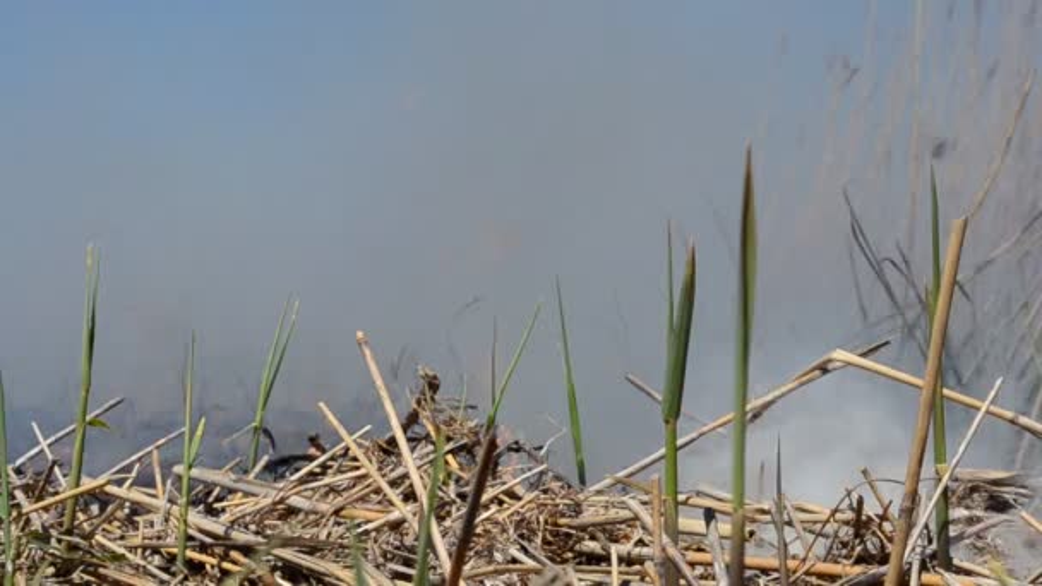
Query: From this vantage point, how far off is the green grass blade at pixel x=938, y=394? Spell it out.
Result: one hundred seventy-two centimetres
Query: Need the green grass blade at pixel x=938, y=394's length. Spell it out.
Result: thirty-four centimetres
